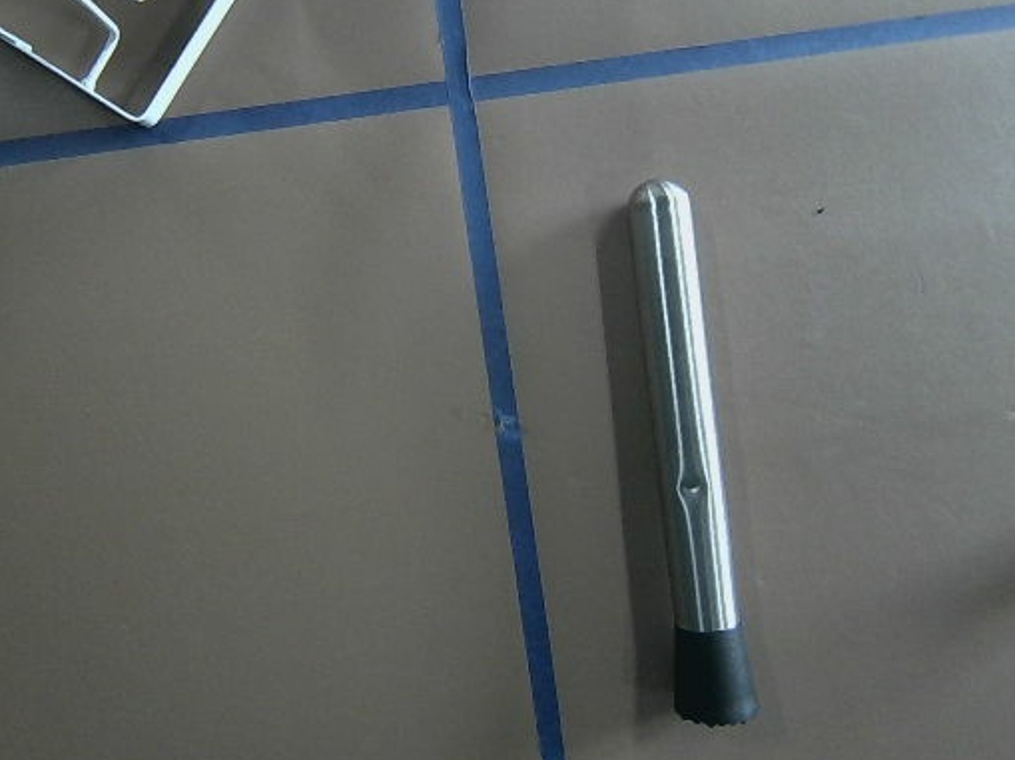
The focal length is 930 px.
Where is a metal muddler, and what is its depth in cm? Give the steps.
Position in the image: (712, 663)
Endpoints: (668, 184), (717, 723)
Size in the image = sqrt((717 - 668)^2 + (723 - 184)^2) = 541 px
True size ≈ 20.6 cm
Distance from the camera = focal length * true size / size in the image = 930 * 20.6 / 541 = 35.4 cm
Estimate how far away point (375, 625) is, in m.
0.369
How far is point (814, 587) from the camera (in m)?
0.374
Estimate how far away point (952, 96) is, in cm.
37.2
